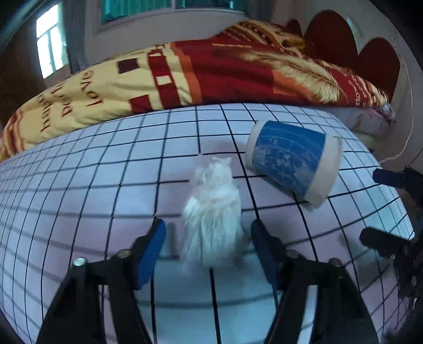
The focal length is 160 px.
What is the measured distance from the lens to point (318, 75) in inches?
11.36

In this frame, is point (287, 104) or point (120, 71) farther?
point (287, 104)

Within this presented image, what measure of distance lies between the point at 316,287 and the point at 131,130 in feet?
1.011

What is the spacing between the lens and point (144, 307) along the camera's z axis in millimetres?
87

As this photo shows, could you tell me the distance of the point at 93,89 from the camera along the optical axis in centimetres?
24.0

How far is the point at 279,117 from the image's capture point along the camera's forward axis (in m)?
0.256

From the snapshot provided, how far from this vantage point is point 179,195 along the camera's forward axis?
0.155 meters

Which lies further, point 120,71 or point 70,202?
point 120,71

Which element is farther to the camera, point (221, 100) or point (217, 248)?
point (221, 100)

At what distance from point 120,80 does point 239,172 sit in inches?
11.46

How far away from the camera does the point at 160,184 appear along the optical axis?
0.164 metres

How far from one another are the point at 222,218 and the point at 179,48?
1.309 ft

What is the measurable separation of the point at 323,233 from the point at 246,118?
0.205 metres

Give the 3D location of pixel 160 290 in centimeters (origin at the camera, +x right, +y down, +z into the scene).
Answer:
(-3.5, 8.3, 9.8)

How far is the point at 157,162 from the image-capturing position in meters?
0.185

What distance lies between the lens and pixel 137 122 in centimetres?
24.9

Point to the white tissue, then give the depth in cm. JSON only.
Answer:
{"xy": [214, 219], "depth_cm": 10.6}

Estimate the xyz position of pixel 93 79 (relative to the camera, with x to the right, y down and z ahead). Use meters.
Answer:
(-0.240, -0.215, 0.231)
